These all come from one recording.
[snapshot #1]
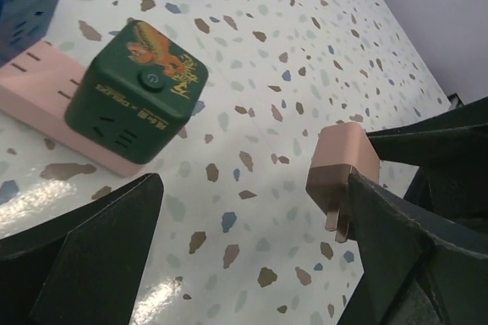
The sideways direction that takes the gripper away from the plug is left.
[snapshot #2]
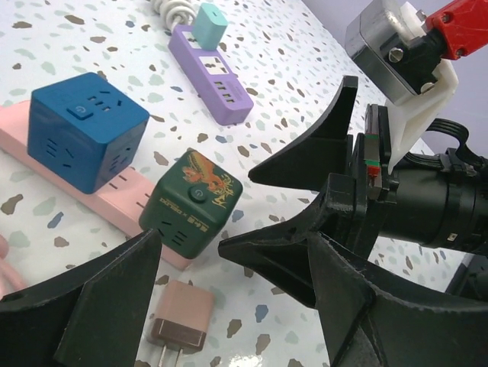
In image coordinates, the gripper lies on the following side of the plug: right.
